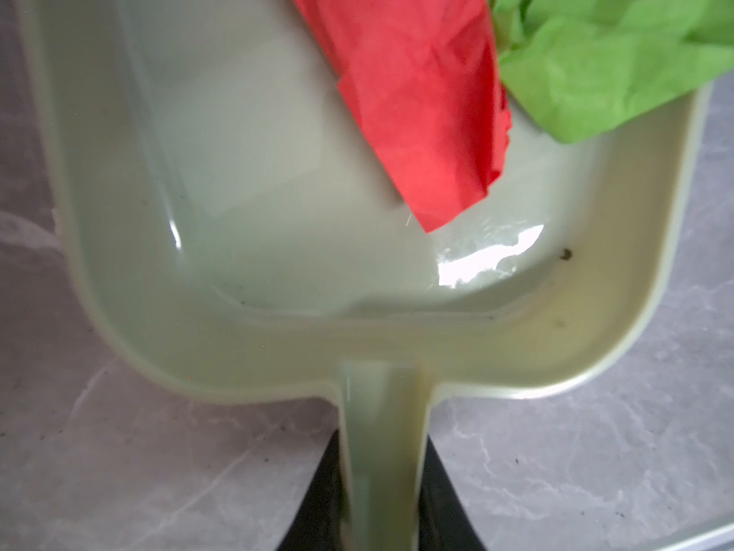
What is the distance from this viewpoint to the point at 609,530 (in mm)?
125

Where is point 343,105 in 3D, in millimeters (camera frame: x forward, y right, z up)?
(72, -5, 37)

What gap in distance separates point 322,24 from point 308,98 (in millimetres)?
14

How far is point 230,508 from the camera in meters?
0.113

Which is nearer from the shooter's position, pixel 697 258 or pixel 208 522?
pixel 697 258

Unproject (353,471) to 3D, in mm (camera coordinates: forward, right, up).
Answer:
(69, -3, -40)

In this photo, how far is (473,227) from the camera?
81 mm

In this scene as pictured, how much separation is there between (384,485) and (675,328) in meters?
0.103

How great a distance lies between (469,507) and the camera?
117 millimetres

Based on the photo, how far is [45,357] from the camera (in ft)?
0.305

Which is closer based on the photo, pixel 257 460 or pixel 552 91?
pixel 552 91

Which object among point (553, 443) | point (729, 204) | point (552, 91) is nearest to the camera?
point (552, 91)

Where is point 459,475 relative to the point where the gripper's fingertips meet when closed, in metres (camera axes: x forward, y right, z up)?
(0.017, 0.030, -0.019)

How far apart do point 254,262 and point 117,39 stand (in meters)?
0.052

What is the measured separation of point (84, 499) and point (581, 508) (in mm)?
182

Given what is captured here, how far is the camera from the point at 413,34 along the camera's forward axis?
2.39 inches

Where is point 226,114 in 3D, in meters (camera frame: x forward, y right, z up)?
(0.072, -0.032, 0.035)

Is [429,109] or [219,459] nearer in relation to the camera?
[429,109]

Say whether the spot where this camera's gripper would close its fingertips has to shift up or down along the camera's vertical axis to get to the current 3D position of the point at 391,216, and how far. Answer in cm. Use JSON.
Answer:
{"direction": "up", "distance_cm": 6.4}

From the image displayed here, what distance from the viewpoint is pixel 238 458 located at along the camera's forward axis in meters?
0.106

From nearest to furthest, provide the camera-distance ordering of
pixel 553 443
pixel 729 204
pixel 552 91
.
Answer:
pixel 552 91, pixel 729 204, pixel 553 443

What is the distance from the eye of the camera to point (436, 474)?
0.255ft

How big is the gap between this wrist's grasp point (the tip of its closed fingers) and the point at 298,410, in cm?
2.7

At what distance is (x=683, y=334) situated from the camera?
0.315 ft

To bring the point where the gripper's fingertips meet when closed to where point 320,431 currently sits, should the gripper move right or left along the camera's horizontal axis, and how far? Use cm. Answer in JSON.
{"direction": "left", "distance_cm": 1.9}

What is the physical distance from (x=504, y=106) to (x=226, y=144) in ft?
0.209

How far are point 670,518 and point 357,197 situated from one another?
176 mm
